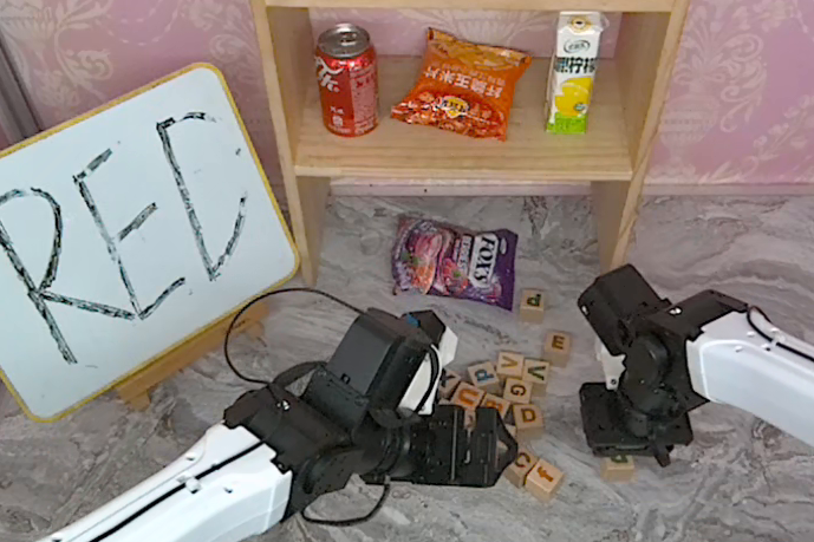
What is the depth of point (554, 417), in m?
1.01
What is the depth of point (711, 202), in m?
1.22
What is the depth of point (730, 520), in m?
0.93
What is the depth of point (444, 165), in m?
0.96
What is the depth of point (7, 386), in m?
0.91
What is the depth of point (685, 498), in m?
0.94
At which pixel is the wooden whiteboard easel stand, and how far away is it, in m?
(137, 394), 0.976 m
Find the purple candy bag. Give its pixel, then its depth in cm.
(430, 258), 110.5 cm
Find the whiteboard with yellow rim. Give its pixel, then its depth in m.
(90, 248), 0.915 m
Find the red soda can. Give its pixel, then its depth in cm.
(346, 60), 91.0 cm
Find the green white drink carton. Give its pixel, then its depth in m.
(577, 51), 0.910 m
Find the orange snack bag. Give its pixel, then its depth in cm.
(470, 87), 98.2 cm
